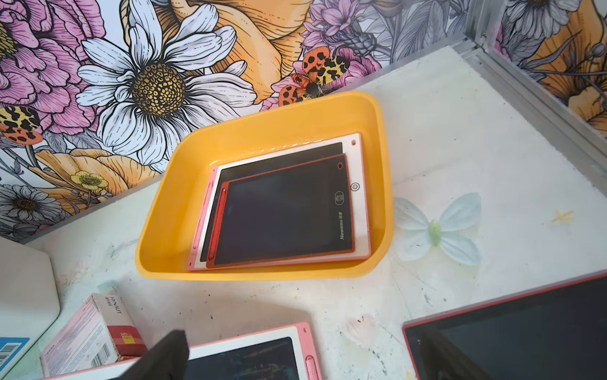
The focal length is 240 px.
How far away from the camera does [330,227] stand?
0.331 m

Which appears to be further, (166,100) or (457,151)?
(166,100)

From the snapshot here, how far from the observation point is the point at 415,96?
407mm

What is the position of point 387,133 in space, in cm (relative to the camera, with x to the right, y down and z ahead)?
(13.3, -8.2, 38.9)

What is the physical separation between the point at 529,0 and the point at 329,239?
16.93 inches

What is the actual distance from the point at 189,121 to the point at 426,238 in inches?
18.42

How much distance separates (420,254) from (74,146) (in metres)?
0.642

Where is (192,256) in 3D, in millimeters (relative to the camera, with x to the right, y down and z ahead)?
(-181, 102, 391)

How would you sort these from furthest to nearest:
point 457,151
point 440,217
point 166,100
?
point 166,100 > point 457,151 > point 440,217

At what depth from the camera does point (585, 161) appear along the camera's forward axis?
0.296 meters

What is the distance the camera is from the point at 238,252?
356 millimetres

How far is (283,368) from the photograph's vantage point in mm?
255

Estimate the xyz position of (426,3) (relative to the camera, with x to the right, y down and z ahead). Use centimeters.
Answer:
(21.4, -30.1, 43.5)

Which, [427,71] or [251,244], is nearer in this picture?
[251,244]

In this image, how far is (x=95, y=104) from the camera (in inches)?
17.19

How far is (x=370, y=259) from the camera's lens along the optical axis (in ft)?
0.794

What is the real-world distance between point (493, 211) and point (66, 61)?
2.084ft

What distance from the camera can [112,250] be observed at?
476 mm

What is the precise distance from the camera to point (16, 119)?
0.428 m

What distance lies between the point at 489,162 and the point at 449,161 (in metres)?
0.045

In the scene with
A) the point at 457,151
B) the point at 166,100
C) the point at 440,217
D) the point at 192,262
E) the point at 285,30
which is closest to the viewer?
the point at 440,217

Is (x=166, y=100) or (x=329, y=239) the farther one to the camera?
(x=166, y=100)

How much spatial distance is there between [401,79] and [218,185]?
371mm
